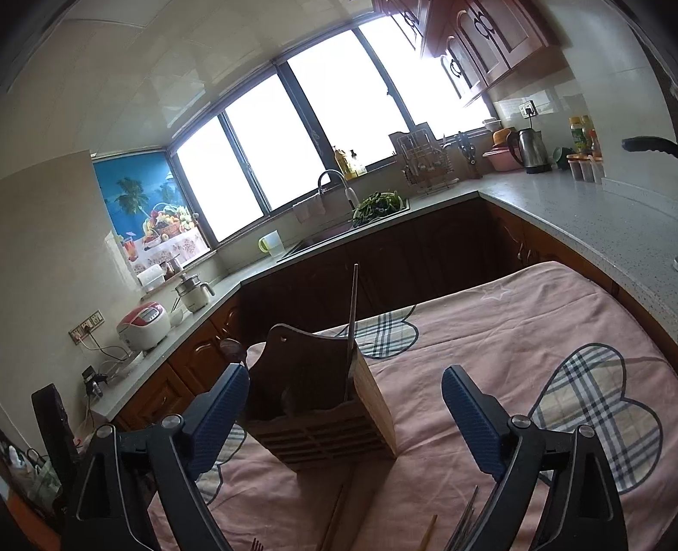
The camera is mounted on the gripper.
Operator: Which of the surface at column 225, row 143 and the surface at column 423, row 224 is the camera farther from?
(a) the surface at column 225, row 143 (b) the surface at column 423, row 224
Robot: (a)
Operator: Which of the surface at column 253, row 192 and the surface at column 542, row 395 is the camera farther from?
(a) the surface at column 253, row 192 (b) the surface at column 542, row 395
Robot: (a)
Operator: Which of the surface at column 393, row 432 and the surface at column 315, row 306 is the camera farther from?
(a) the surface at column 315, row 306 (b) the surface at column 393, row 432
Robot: (a)
